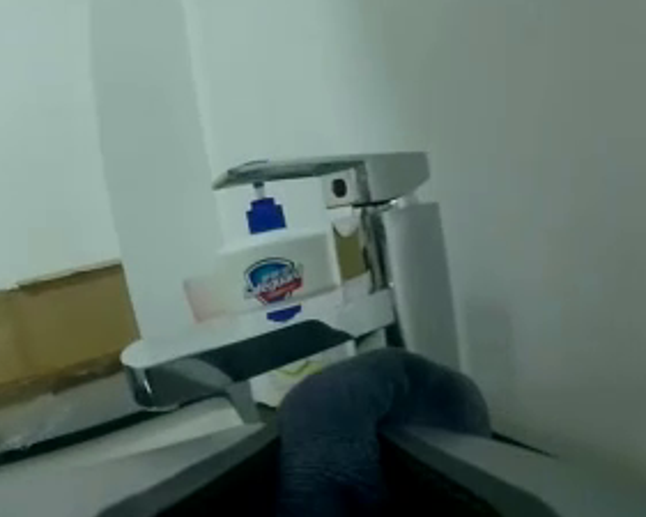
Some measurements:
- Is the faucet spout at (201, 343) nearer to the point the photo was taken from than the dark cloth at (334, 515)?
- Nope.
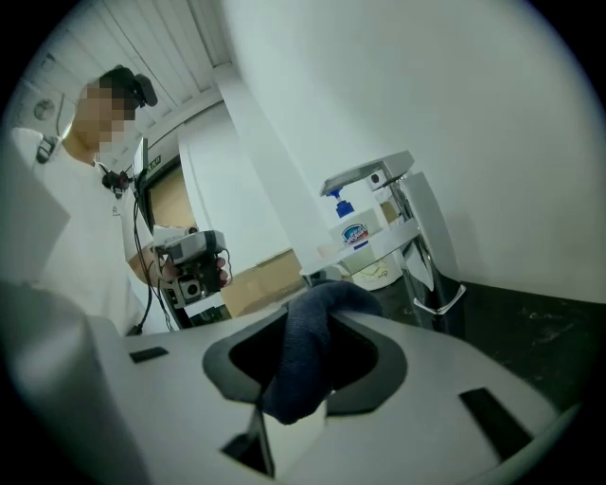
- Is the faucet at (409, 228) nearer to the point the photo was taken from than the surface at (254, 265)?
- Yep.
